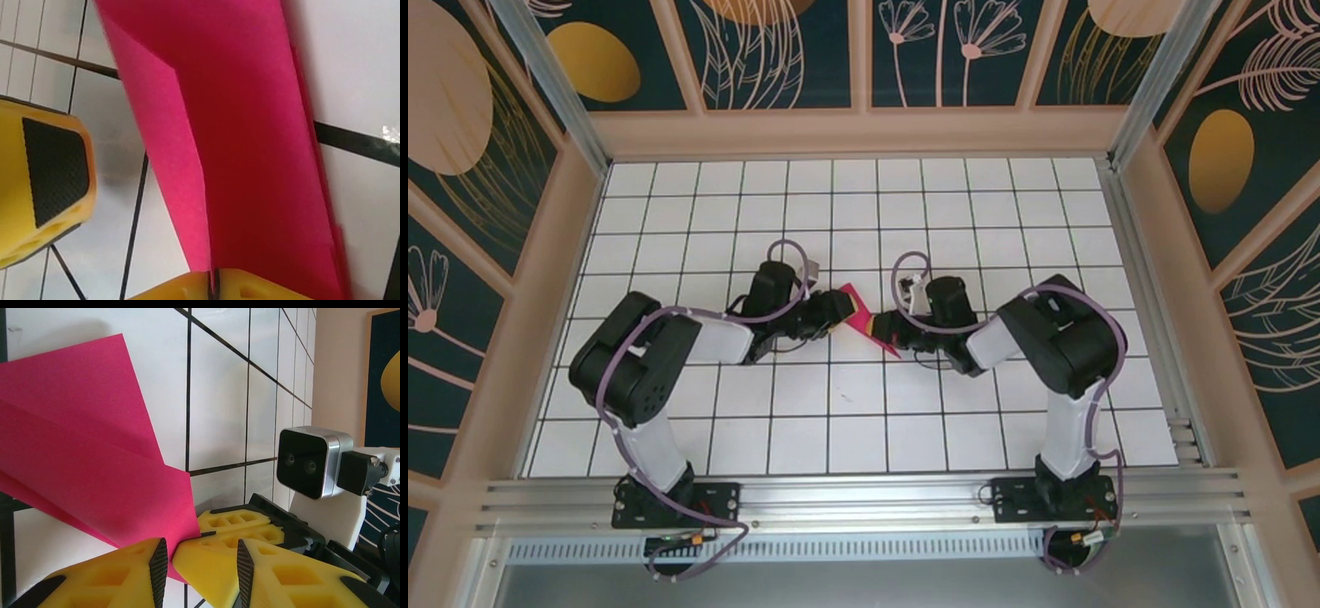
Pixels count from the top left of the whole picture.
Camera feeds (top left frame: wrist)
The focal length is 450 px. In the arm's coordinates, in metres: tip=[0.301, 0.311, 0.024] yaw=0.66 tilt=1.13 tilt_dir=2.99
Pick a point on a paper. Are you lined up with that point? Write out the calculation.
Paper: at (229, 114)
Spot straight below the gripper: (268, 290)
Error right in the picture ≈ -0.002 m
Error up in the picture ≈ 0.041 m
Picture right, in the arm's axes = (cos(yaw), sin(yaw)) = (cos(0.66), sin(0.66)) = (0.790, 0.613)
Picture up, in the arm's axes = (-sin(yaw), cos(yaw)) = (-0.613, 0.790)
Move = error right × picture right + error up × picture up = -0.002 × (0.790, 0.613) + 0.041 × (-0.613, 0.790) = (-0.027, 0.031) m
Goal = tip + move = (0.301, 0.311) + (-0.027, 0.031) = (0.274, 0.342) m
Distance to move = √((-0.027)² + 0.031²) = 0.041 m
Lined up (within 0.02 m)? 0.041 ≥ 0.02, so no
